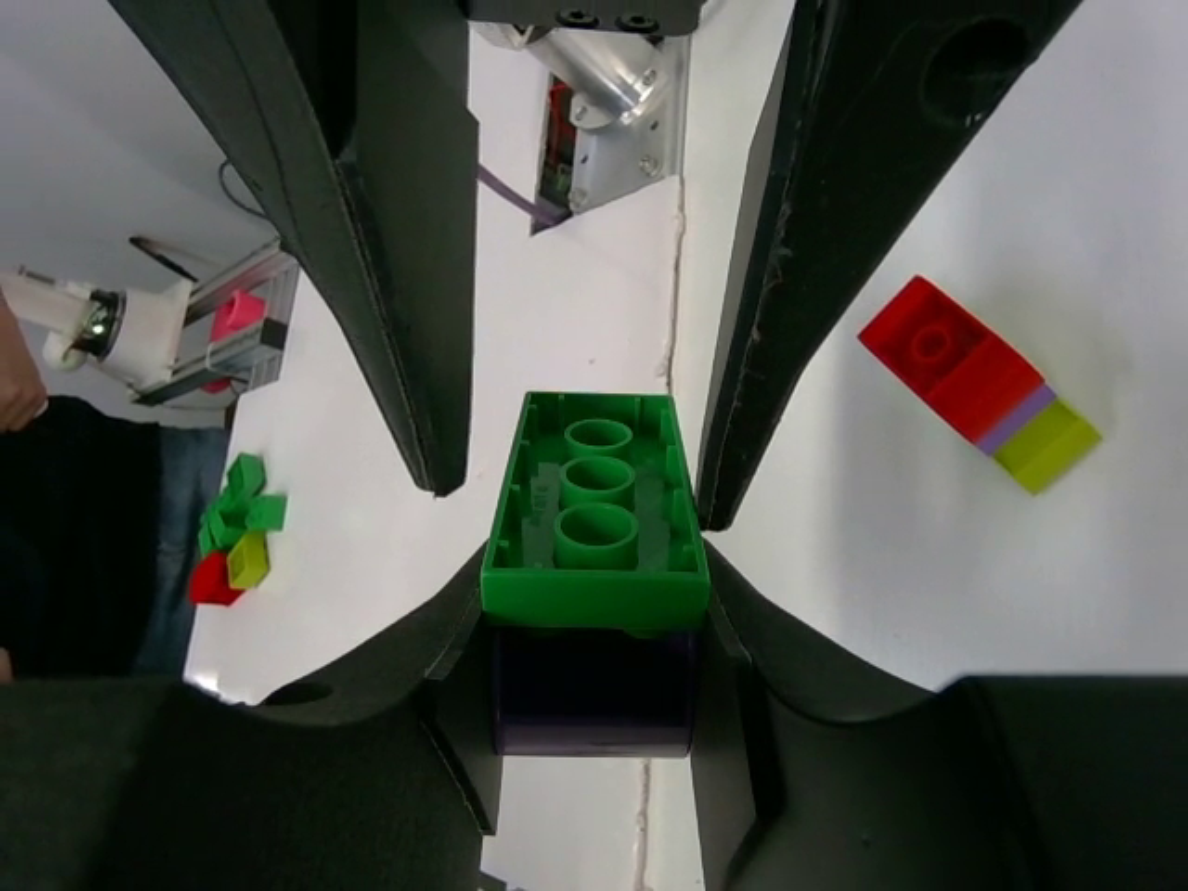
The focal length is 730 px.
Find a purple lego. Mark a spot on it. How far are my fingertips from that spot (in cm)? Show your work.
Where the fingertips would meet: pixel (593, 561), depth ≈ 14.9 cm
Purple lego: pixel (1042, 398), depth ≈ 25.1 cm
Ahead = object depth - fingertip depth = 25.1 - 14.9 = 10.2 cm
Right of the fingertips ≈ 15.4 cm
Down from the fingertips ≈ -4.1 cm
Straight-line distance = sqrt(ahead^2 + right^2 + down^2) = sqrt(10.2^2 + 15.4^2 + (-4.1)^2) = 18.9 cm
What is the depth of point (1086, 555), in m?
0.260
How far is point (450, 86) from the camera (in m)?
0.106
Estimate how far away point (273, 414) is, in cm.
74.1
